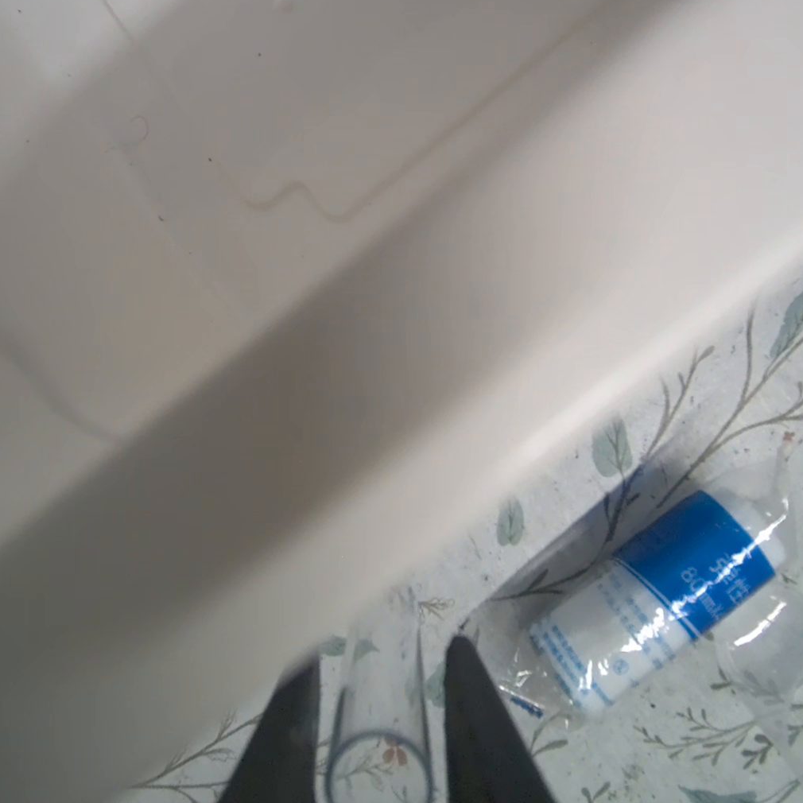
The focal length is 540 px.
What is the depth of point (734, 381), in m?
0.195
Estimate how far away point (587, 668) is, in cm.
17.2
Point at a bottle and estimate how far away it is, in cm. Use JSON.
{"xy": [695, 564], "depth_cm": 16.9}
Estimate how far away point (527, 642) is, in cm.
20.1
